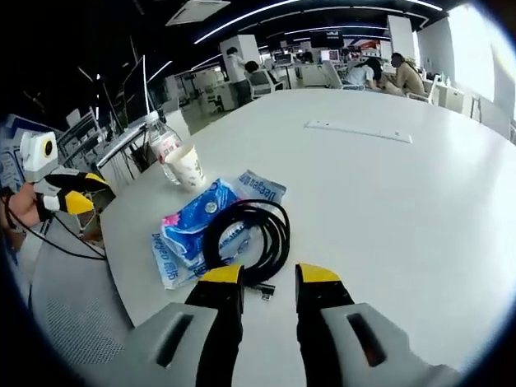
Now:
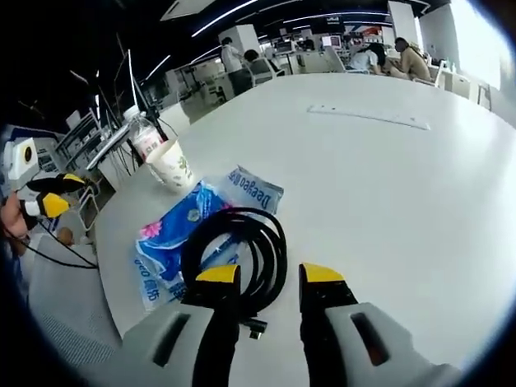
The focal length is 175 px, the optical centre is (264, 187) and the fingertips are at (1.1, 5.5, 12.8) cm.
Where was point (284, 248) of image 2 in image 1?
[288, 233]
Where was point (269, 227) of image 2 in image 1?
[276, 215]
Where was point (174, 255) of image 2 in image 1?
[194, 239]
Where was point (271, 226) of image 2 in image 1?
[278, 214]
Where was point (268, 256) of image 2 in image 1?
[275, 235]
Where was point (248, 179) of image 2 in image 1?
[257, 180]
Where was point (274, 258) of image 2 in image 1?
[279, 240]
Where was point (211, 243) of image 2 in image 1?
[227, 228]
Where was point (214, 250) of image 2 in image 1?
[230, 234]
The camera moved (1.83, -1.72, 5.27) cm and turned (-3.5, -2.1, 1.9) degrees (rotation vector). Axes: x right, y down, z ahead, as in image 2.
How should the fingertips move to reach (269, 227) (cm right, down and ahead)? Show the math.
Same point in image 1: (276, 215)
Lens distortion: small
Without the rotation = (276, 215) rotated by (3.5, 2.1, -1.9) degrees = (283, 204)
Disparity in y = 204 − 227 = -23 px
Pixels from centre = 204 − 187 = 17 px
Depth = (focal length × move down − pixels from centre × move ahead) / disparity = (175 × (-1.72) − 17 × 5.27) / (-23) = (-301 − 89.59) / (-23) = -390.59 / (-23) = 17.0 cm
Right of the camera = (x − centre x) × depth / focal length = (269 − 264) × 17.0 / 175 = 0.5 cm
Down from the camera = (y − centre y) × depth / focal length = (227 − 187) × 17.0 / 175 = 3.9 cm
From the fingertips = (right, down, depth) − fingertips = (0.5, 3.9, 17.0) − (1.1, 5.5, 12.8) = (-0.6, -1.6, 4.2) cm
Is that point where the fingertips would close? no
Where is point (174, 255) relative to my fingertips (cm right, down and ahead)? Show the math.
Same point in image 1: (194, 239)
Lens distortion: too large to triangulate
Depth by eye ≈ 16.3 cm
Right of the camera ≈ -10.0 cm
Down from the camera ≈ 7.6 cm
From the fingertips = (right, down, depth) − fingertips = (-10.0, 7.6, 16.3) − (1.1, 5.5, 12.8) = (-11.1, 2.1, 3.5) cm
Is that point where the fingertips would close? no
